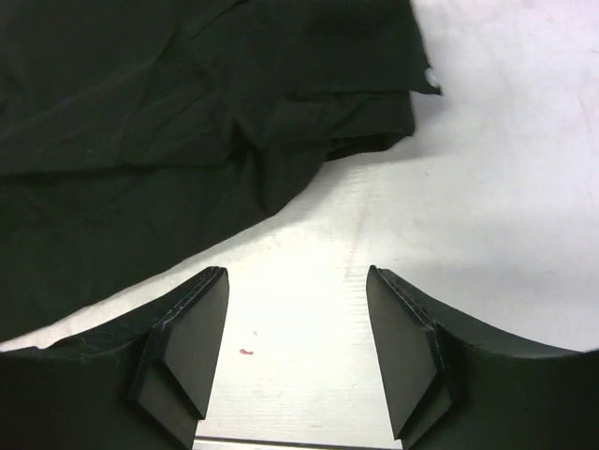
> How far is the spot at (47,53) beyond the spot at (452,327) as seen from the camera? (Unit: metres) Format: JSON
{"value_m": 0.176}
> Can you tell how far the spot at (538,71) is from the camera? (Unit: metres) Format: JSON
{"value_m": 0.240}
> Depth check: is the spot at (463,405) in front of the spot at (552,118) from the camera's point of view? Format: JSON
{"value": true}
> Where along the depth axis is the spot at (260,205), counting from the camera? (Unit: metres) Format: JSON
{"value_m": 0.253}
